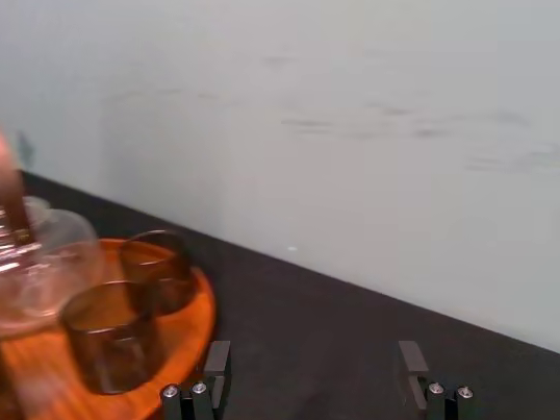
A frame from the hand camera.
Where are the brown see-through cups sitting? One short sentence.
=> The brown cups are on the orange wooden tray.
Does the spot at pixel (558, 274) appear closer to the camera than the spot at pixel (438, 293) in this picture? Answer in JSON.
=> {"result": true}
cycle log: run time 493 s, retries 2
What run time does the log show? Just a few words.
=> 493 s
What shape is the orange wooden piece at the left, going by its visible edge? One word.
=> Round
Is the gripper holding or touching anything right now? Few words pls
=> Nothing, jaws are open
